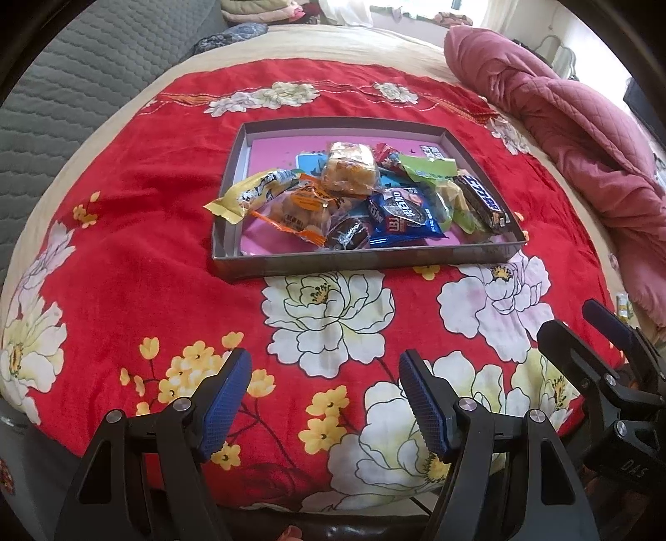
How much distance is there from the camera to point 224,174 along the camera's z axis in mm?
223

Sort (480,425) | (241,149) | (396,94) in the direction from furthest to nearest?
(396,94)
(241,149)
(480,425)

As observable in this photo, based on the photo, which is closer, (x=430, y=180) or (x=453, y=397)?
(x=453, y=397)

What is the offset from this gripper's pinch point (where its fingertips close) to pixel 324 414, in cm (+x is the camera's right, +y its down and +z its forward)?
(-0.2, 5.2, 2.5)

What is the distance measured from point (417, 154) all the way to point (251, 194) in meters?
0.245

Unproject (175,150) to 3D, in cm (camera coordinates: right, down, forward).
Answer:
(-21.4, -18.9, 27.6)

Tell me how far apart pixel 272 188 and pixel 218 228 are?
0.066m

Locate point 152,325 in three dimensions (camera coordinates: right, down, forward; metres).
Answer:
(-0.141, 0.032, 0.170)

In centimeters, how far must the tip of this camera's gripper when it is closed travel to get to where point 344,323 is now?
6.5

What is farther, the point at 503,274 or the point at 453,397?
the point at 503,274

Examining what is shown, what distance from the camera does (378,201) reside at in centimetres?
22.3

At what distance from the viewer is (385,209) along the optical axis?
21.5cm

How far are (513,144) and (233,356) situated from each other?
0.641 m

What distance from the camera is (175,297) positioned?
0.595ft

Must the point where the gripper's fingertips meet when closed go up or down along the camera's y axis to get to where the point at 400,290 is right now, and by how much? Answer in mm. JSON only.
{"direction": "up", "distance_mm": 30}

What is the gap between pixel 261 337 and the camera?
182mm

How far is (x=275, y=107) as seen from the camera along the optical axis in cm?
34.8

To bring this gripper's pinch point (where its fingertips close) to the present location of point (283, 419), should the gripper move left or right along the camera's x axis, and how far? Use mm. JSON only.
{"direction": "left", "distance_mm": 29}

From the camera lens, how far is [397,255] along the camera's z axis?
19.8 centimetres

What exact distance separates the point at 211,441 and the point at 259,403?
0.094 metres

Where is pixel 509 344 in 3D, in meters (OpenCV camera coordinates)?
(0.165, 0.054, 0.187)

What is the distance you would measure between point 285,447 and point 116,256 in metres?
0.237

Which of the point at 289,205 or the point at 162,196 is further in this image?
the point at 162,196

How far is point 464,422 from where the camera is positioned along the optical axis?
0.216 feet

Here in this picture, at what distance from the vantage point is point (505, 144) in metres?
0.378

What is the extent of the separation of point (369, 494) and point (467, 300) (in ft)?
0.599

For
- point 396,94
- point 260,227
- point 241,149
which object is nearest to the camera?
point 260,227
